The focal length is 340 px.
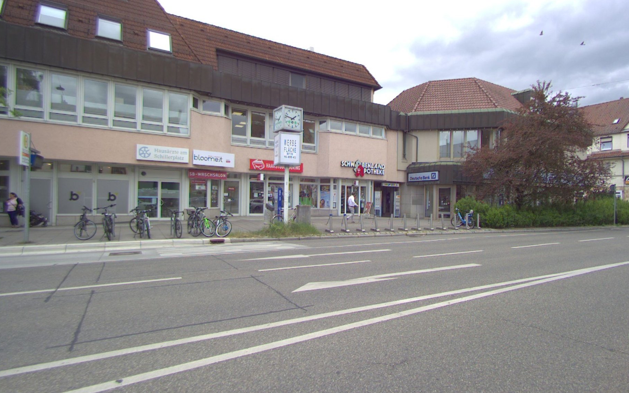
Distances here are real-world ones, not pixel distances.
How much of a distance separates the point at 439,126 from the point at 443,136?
95cm

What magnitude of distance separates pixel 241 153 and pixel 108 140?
713 cm

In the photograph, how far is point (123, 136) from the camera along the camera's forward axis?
56.0 ft

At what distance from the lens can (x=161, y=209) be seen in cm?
2294

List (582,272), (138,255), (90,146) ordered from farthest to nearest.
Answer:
(90,146)
(138,255)
(582,272)

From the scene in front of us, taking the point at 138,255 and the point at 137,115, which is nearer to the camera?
the point at 138,255

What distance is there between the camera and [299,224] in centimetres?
1454

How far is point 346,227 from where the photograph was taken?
1540 centimetres

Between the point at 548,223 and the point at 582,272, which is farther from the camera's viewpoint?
the point at 548,223

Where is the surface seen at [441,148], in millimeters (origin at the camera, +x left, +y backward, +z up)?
(-10387, -27635, 3767)

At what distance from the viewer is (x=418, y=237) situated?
1389cm

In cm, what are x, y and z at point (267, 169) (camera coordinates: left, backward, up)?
(307, -2209, 171)

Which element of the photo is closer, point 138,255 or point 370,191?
point 138,255

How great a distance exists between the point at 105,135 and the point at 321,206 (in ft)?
45.5

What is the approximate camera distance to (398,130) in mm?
27855

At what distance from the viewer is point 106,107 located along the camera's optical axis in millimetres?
16886

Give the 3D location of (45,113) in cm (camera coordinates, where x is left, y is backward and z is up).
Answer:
(1233, -1570, 368)

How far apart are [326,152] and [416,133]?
28.6 ft

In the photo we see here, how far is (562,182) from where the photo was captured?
71.9 feet

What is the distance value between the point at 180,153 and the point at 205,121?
250 cm

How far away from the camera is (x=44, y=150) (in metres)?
15.5

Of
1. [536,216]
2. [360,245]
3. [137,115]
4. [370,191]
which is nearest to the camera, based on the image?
[360,245]

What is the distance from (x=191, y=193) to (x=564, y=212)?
2444cm
